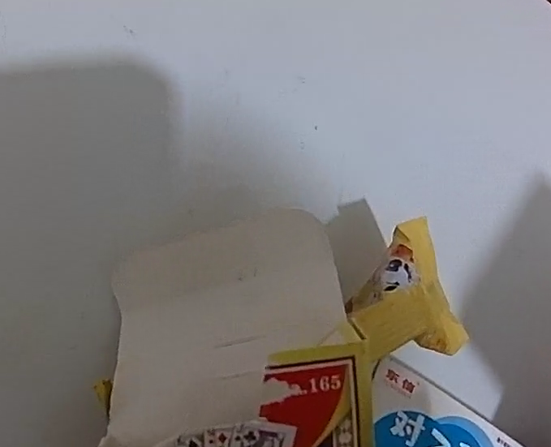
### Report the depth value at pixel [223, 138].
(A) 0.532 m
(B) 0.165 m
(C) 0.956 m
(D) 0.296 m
B

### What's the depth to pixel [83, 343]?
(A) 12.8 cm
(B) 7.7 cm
A

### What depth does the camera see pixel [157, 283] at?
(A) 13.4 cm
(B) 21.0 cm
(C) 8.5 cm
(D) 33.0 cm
A

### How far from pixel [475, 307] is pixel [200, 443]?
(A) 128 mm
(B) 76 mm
A

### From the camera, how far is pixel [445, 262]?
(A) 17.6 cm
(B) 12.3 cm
A

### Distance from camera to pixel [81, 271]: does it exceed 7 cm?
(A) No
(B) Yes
B

